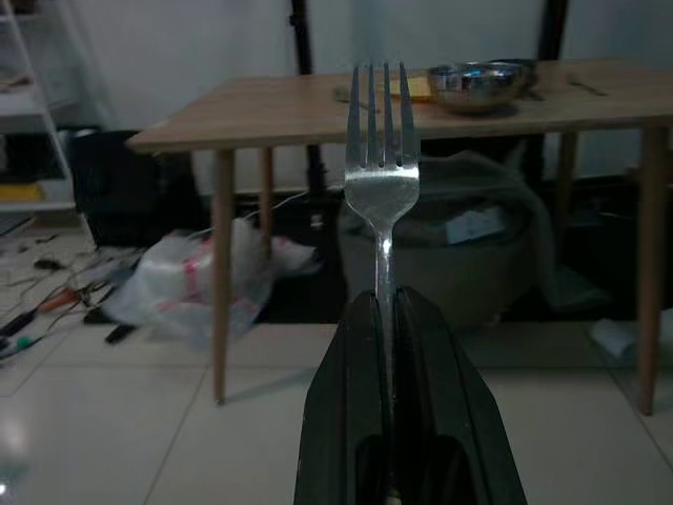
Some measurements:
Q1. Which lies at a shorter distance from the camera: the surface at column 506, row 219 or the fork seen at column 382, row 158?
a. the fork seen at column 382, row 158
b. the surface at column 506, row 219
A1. a. the fork seen at column 382, row 158

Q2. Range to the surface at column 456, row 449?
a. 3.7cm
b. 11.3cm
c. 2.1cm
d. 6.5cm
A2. d. 6.5cm

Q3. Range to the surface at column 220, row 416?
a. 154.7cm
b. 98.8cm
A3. b. 98.8cm

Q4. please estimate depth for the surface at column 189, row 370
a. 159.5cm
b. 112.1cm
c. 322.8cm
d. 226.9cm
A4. b. 112.1cm

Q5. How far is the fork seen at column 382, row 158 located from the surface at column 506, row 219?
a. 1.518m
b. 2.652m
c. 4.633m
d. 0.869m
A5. d. 0.869m

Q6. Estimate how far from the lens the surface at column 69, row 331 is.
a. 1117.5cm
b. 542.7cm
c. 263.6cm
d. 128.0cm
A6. d. 128.0cm

